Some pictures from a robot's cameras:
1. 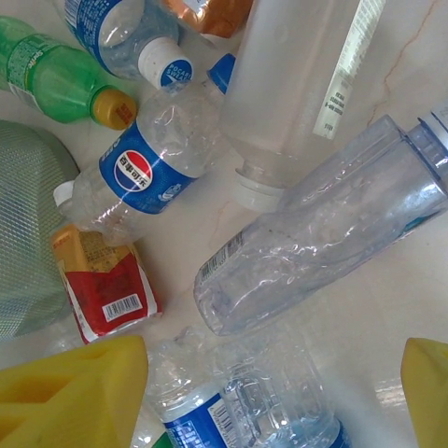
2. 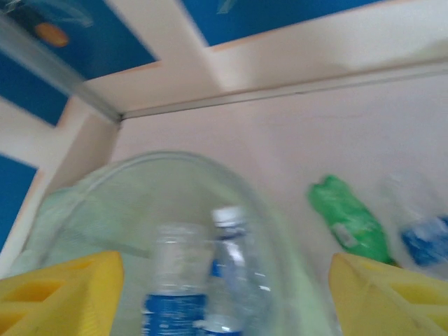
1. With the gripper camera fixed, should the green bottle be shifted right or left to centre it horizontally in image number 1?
right
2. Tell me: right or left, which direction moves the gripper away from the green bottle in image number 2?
left
